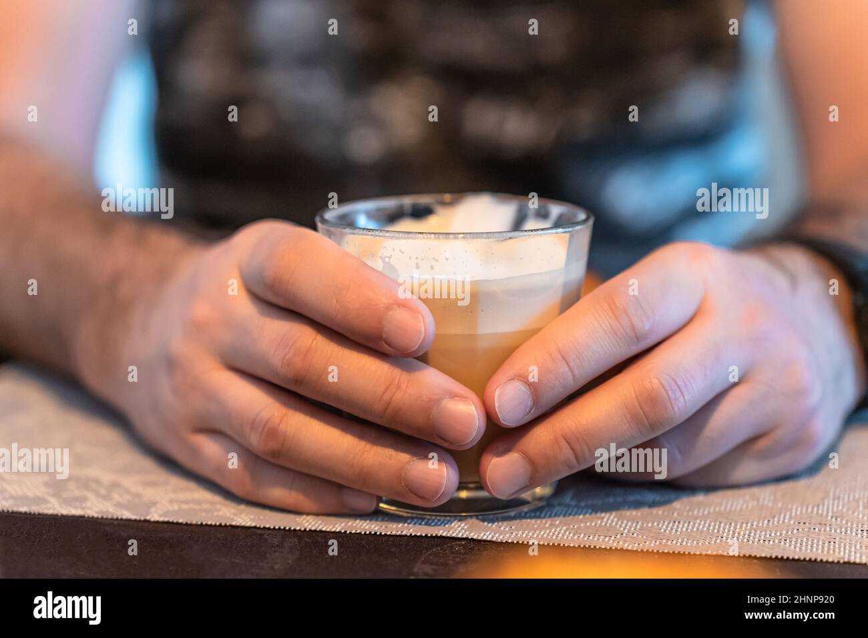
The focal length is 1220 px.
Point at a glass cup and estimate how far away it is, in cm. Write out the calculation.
Pixel: (472, 291)
Endpoints: (459, 195), (503, 510)
Apparent span = √((503 − 459)² + (510 − 195)²) = 318 px
Actual span ≈ 9.6 cm
Distance = focal length × actual span / apparent span = 1220 × 9.6 / 318 = 36.8 cm
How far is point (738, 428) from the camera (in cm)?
39.5
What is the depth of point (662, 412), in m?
0.370
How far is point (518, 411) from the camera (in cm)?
36.2
